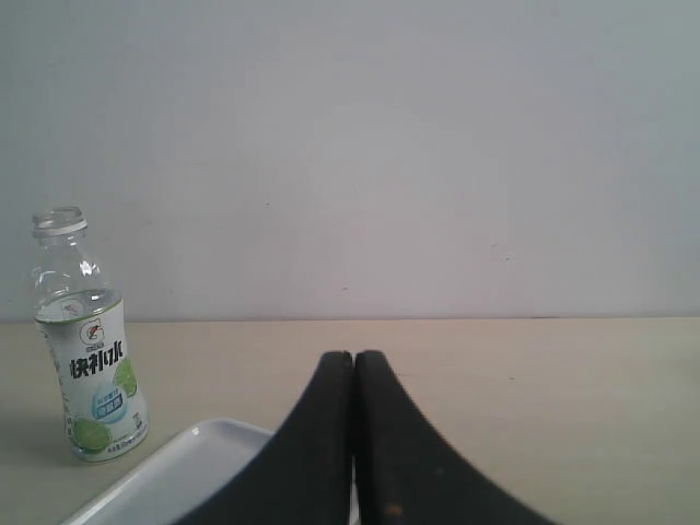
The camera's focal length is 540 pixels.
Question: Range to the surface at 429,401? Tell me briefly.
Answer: 54.5 centimeters, roughly.

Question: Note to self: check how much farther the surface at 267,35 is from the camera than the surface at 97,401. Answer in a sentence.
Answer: I'd say 16.3 centimeters.

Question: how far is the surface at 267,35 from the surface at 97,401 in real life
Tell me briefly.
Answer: Roughly 41.6 centimeters.

